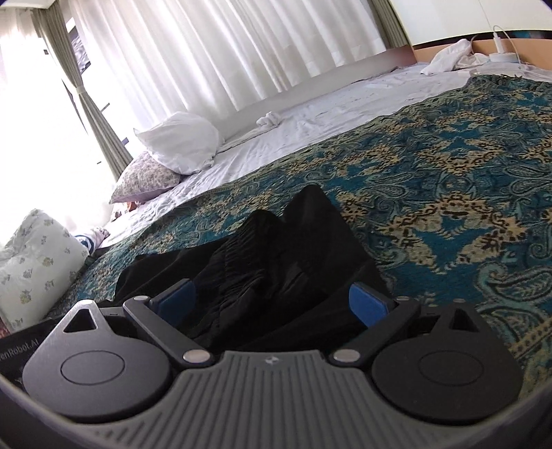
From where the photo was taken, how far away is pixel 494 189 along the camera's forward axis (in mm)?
197

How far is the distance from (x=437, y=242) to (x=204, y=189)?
71.4cm

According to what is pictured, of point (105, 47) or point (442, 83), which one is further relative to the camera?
point (105, 47)

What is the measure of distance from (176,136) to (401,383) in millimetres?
1284

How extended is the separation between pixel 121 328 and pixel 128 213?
1.409m

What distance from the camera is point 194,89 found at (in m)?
1.579

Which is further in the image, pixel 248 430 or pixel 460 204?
pixel 460 204

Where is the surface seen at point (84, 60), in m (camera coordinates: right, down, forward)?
(-1.533, -1.304, 1.381)

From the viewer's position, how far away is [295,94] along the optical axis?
1.572 meters

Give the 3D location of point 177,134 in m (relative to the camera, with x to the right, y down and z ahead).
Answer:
(-0.464, -0.420, 1.154)

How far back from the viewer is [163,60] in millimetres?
1457

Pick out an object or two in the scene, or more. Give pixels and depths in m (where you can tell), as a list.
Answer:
- floral pillow [38,256]
- pants [276,256]
- bedspread [449,180]: 0.254 m
- white sheet [311,128]

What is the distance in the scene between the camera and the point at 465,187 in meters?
0.228

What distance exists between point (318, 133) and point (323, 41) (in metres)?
1.162

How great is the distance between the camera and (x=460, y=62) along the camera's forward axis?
0.674 meters

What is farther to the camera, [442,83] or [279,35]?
[279,35]

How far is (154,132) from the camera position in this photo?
1.092 m

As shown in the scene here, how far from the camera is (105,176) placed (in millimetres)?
1658
